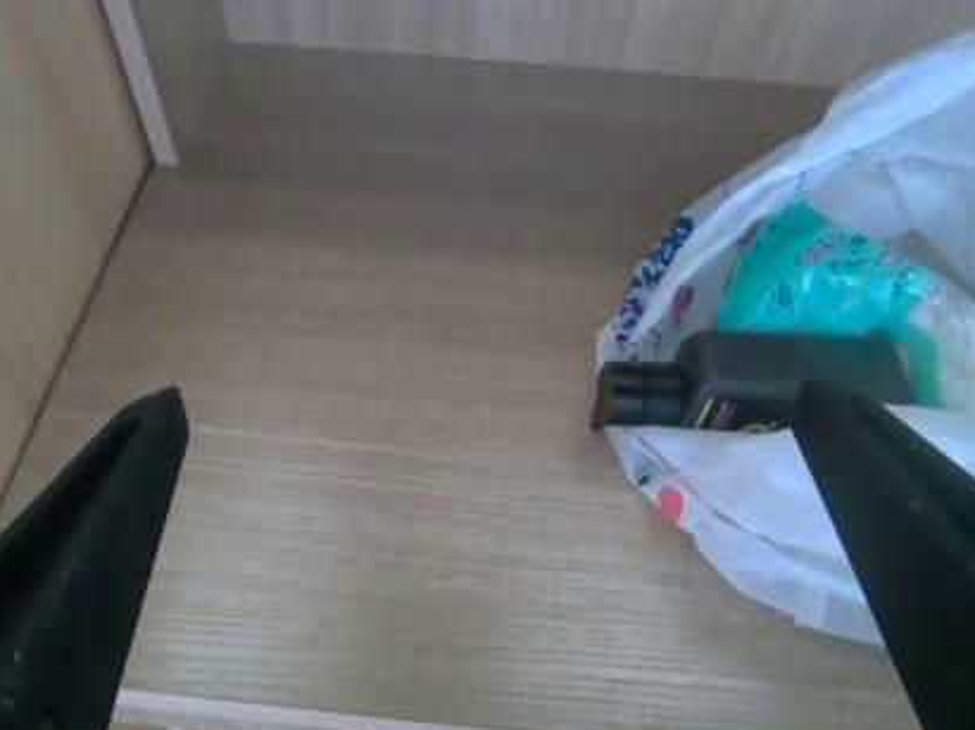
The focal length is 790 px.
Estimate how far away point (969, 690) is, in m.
0.087
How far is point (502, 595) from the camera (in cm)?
33.1
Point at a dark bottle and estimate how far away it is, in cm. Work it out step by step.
Location: (733, 376)
Endpoints: (598, 379), (910, 384)
Size in pixels = √((910 - 598)² + (384 - 379)²) = 312 px
Actual size ≈ 12.7 cm
Depth = focal length × actual size / size in pixels = 790 × 12.7 / 312 = 32.2 cm
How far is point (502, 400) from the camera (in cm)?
38.7
